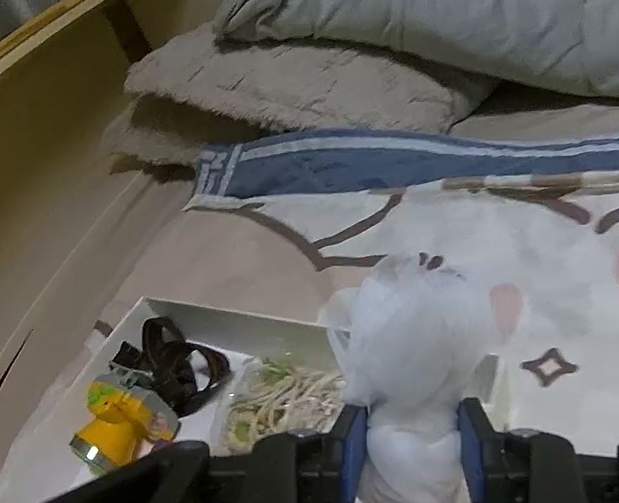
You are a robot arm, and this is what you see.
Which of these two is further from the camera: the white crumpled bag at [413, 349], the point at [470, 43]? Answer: the point at [470, 43]
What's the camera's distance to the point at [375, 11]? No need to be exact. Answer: 20 in
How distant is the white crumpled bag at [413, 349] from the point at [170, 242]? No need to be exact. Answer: 18 in
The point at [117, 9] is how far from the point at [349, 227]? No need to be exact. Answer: 32 in
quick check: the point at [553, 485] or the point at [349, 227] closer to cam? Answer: the point at [553, 485]
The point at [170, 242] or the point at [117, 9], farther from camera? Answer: the point at [117, 9]
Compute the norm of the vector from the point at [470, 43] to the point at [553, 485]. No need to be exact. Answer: 20 in
